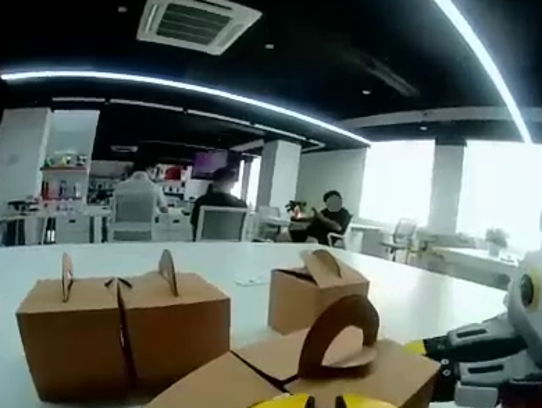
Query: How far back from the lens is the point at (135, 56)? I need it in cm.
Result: 288.9cm
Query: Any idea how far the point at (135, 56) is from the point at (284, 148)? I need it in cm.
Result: 352.3cm
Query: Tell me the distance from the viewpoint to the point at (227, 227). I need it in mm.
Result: 2534mm
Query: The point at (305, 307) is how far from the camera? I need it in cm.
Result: 33.3cm
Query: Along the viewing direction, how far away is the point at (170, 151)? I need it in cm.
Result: 567.4cm
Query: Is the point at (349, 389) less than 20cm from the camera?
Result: Yes
